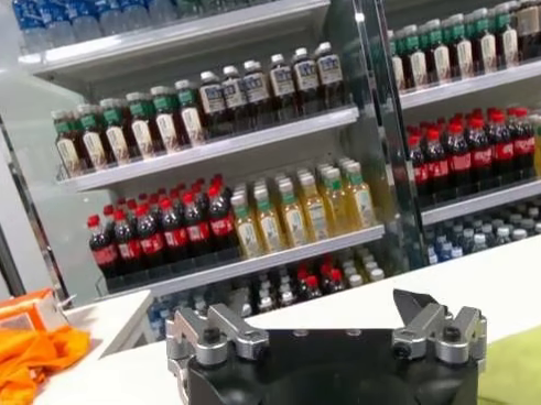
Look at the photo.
What depth does the camera see the point at x=474, y=222 at? Reply in plain English.
That's 1.21 m.

What's the distance from my viewpoint to the point at x=274, y=156? Reply in plain English.
I'd say 1.36 m.

Is the point at x=508, y=208 more distant from the camera than 0.5 m? Yes or no?
yes

What's the straight distance from the point at x=185, y=44 over to the point at x=274, y=156? Reply in plain English.
0.47 m

From where this photo was taken, how far away is the point at x=115, y=89? Reply in plain English.
1.34 m from the camera.

